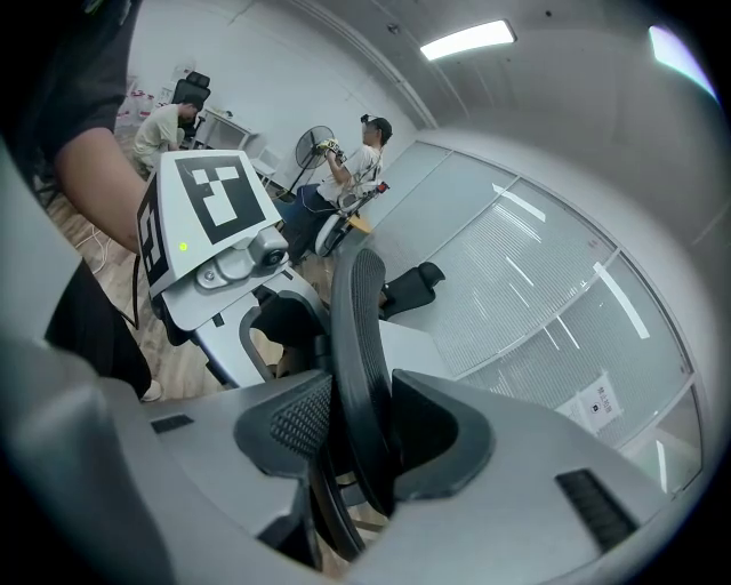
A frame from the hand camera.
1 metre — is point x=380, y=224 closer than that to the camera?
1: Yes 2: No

2

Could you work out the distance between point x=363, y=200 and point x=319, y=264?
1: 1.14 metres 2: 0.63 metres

1

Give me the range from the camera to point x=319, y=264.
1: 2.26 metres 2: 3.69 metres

1

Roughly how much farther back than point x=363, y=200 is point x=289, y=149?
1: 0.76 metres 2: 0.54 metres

1

